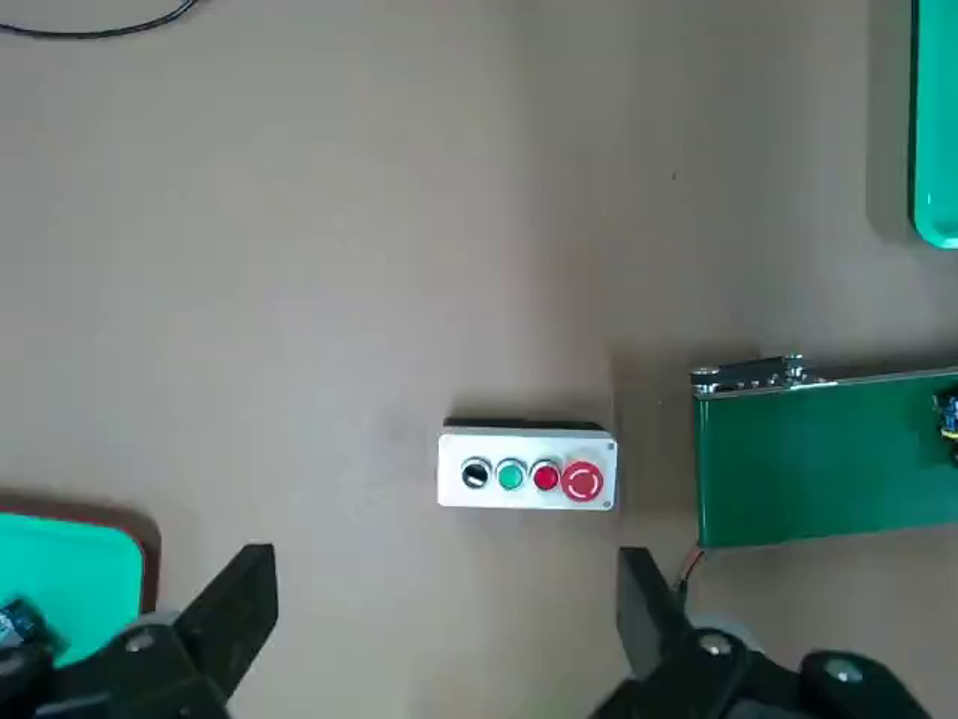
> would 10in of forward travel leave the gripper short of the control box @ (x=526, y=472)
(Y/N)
Y
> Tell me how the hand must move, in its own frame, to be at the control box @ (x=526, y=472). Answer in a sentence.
It's 1.7in to the right, 3.8in down and 15.1in forward in the gripper's frame.
